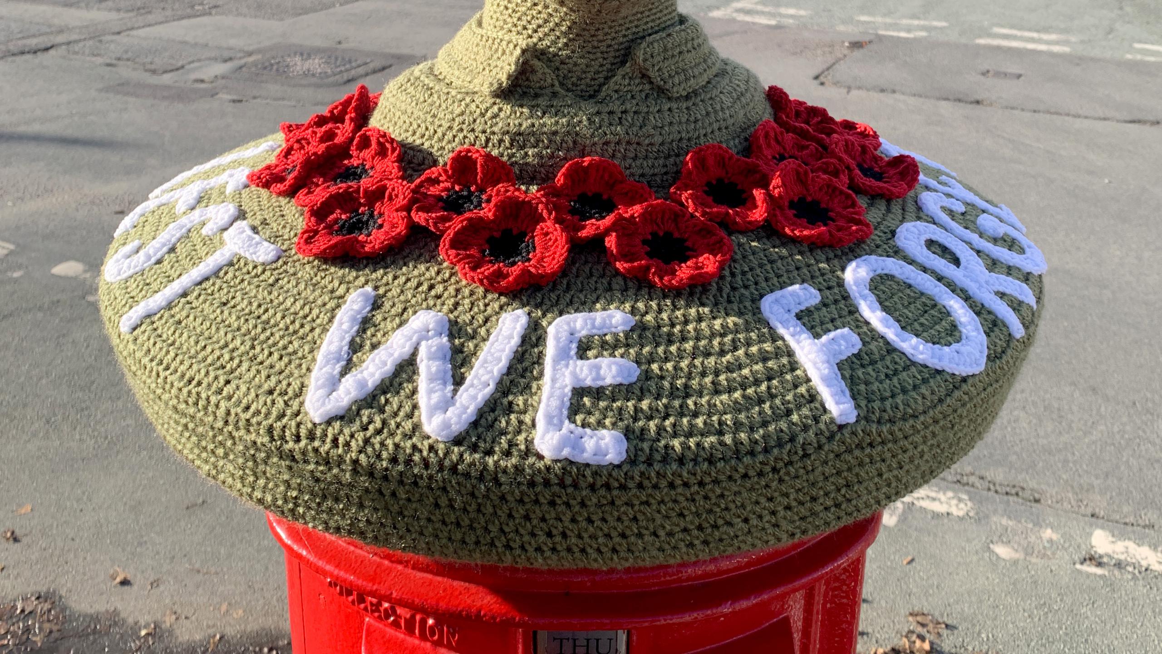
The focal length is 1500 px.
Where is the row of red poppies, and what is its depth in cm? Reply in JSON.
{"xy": [580, 198], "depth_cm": 104.9}
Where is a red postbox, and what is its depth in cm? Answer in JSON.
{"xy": [575, 598], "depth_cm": 103.6}
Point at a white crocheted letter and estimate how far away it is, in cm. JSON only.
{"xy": [429, 365], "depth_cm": 95.6}
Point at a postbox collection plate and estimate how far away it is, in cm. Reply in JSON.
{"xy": [580, 641], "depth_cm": 107.7}
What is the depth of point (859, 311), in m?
1.016
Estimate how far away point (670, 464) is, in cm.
92.9
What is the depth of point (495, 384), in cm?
94.7
